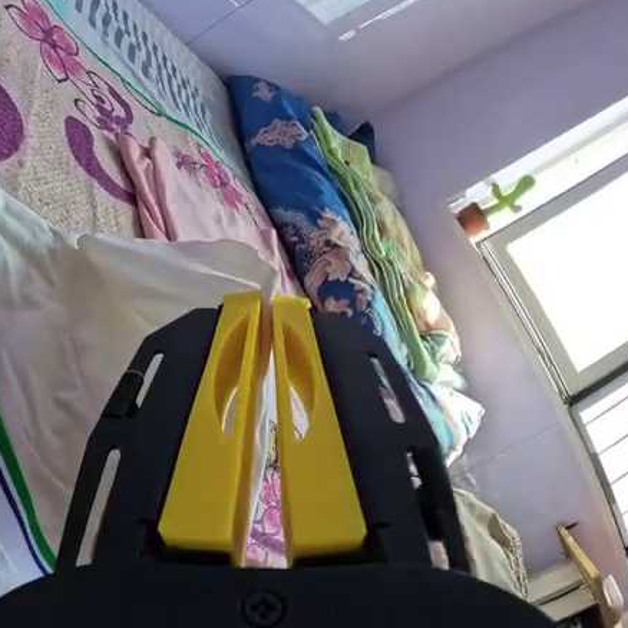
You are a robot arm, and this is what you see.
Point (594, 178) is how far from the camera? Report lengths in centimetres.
Looks like 168.6 cm.
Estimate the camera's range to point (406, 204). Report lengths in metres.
About 1.891 m from the camera.
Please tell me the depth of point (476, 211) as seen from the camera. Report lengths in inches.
Around 72.1 in.
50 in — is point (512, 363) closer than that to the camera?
no
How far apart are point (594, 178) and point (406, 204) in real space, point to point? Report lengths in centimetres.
Straight line: 98.3 cm.
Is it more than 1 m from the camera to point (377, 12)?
yes
